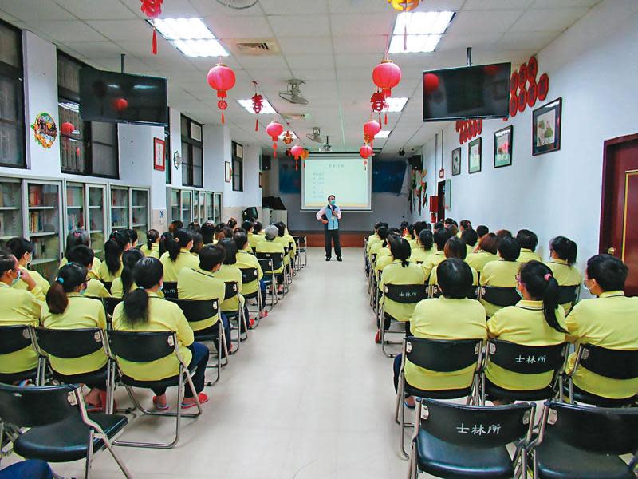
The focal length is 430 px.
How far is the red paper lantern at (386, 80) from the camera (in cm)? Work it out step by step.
Edge pixels: (396, 64), (378, 89)
Real span ≈ 28.7 cm
Span in the image = √((396 − 378)² + (89 − 64)²) = 31 px
Distance = focal length × real span ÷ span in the image = 430 × 28.7 ÷ 31 = 398.1 cm
